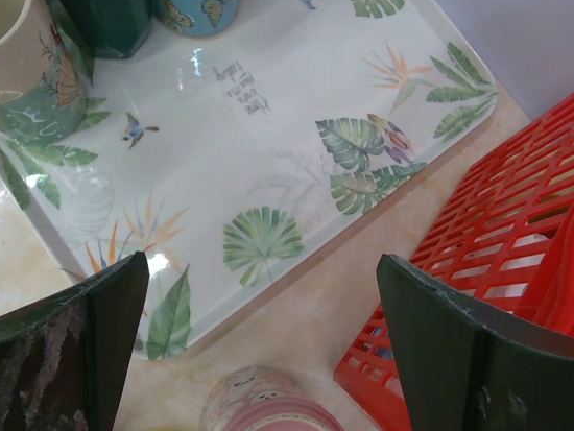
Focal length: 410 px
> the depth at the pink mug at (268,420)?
From where the picture was taken, the pink mug at (268,420) is about 224 mm away.
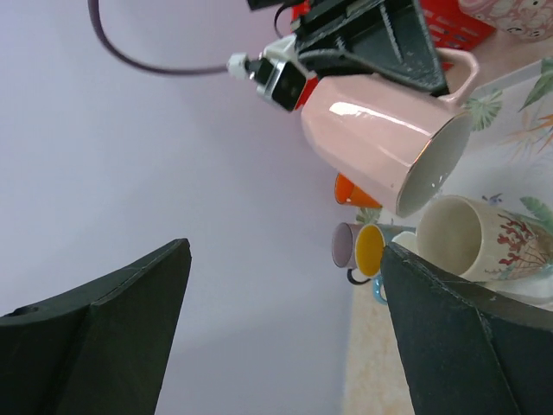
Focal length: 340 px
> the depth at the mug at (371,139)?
From where the picture was taken, the mug at (371,139) is about 229 mm away.
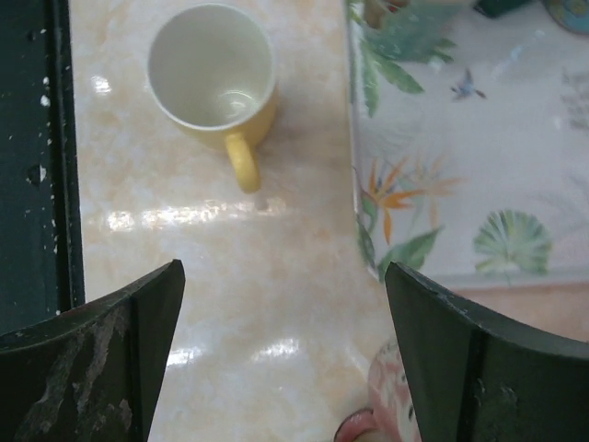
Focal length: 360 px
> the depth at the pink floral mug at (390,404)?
From where the picture was taken, the pink floral mug at (390,404) is about 248 mm away.
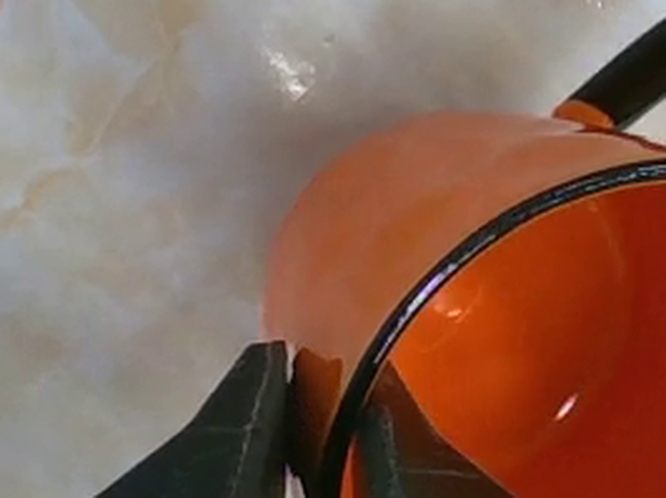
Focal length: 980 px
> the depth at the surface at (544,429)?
From where the picture was taken, the surface at (544,429) is about 201 mm away.
